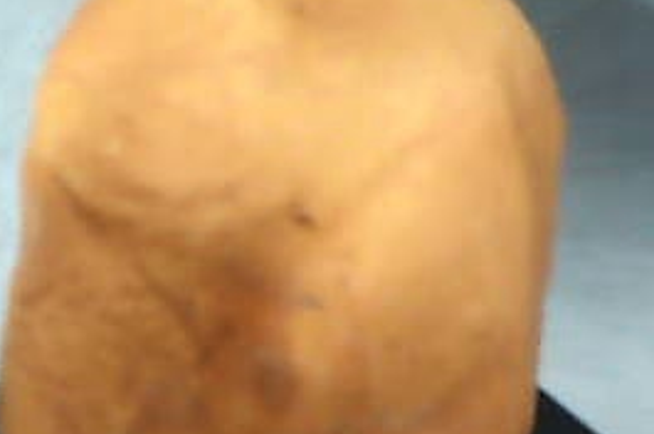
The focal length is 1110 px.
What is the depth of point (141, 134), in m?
0.094
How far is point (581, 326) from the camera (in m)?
0.195
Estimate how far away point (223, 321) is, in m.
0.091
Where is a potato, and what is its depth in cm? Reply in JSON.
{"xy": [275, 299], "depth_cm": 9.0}
